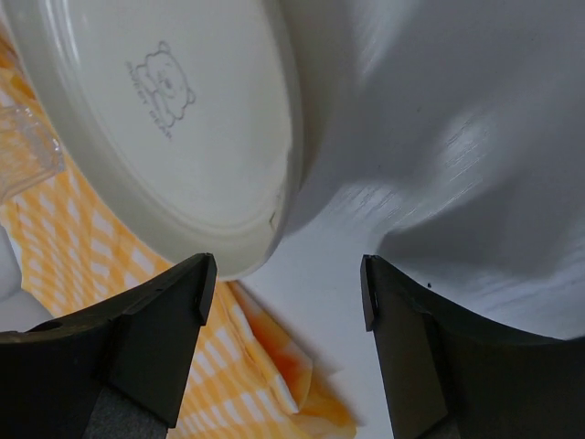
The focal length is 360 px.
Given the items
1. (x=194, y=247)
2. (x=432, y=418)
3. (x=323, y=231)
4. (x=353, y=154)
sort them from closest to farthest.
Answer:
(x=432, y=418), (x=353, y=154), (x=323, y=231), (x=194, y=247)

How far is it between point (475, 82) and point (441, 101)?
11 mm

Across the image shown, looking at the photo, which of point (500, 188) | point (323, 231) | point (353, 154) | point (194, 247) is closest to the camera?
point (500, 188)

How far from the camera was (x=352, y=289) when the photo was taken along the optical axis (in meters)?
0.173

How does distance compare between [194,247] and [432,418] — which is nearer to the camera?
[432,418]

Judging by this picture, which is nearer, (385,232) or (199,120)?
(385,232)

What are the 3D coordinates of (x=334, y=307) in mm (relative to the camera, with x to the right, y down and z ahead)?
(17, 48, 188)

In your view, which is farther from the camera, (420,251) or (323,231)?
(323,231)

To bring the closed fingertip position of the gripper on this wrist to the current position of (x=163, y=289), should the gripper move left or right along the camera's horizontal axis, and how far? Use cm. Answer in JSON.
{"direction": "left", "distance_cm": 3.4}

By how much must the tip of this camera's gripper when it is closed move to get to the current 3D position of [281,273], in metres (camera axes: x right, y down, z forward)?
(-0.005, 0.013, 0.052)

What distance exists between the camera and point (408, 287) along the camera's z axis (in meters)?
0.105

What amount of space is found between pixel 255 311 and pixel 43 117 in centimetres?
22.2

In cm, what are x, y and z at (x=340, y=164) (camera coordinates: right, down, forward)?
(1.6, -2.1, 14.3)

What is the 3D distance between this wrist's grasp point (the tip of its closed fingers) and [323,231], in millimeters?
26

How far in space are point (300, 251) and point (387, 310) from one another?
7.1 centimetres

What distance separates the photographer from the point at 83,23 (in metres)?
0.196

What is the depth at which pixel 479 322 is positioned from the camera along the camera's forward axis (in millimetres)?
80

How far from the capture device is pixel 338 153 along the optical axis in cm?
14.1

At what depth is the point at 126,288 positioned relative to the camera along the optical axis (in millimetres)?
361

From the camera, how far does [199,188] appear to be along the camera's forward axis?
0.202m

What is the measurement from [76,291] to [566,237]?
60.1 cm

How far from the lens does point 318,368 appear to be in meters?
0.227

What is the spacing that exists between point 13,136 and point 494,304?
1.185 feet

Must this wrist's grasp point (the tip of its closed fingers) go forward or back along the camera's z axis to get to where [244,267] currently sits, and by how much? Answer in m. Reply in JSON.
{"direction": "forward", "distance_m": 0.027}

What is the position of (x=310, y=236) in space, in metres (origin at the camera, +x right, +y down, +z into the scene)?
(0.005, 0.009, 0.173)

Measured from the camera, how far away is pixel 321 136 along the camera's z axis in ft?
0.467

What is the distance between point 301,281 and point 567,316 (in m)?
0.116
